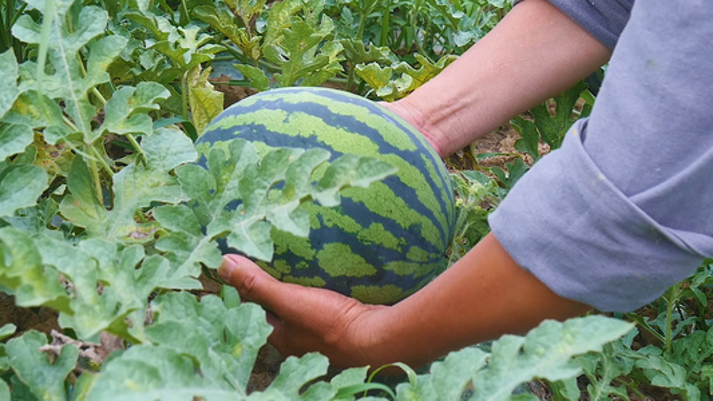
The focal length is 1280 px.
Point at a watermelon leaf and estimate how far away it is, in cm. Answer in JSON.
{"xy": [256, 198], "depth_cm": 103.7}
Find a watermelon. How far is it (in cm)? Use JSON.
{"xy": [365, 218], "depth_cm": 118.5}
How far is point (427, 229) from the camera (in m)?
1.227
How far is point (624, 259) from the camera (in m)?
1.016
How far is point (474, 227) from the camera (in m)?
1.382
